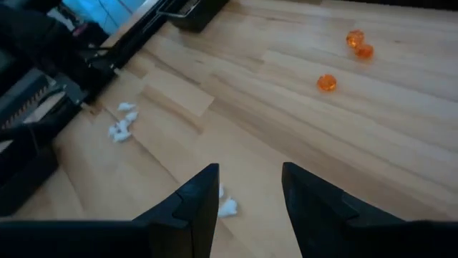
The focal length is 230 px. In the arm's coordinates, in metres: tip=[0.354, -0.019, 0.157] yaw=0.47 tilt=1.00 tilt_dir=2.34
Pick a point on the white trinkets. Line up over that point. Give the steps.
White trinkets: pixel (227, 208)
Where the gripper would land: (308, 229)
Offset right in the image ~ -0.085 m
Offset up in the image ~ 0.026 m
Image right, in the arm's axes = (cos(yaw), sin(yaw)) = (cos(0.47), sin(0.47)) = (0.892, 0.453)
Image up, in the arm's axes = (-sin(yaw), cos(yaw)) = (-0.453, 0.892)
Move = offset right * image right + offset up * image up = -0.085 * (0.892, 0.453) + 0.026 * (-0.453, 0.892) = (-0.088, -0.015) m
Target = tip + move = (0.354, -0.019) + (-0.088, -0.015) = (0.266, -0.034) m
Length of the move = sqrt((-0.088)**2 + (-0.015)**2) = 0.089 m
Lined up to begin with (within 0.02 m)? 0.089 >= 0.02, so no
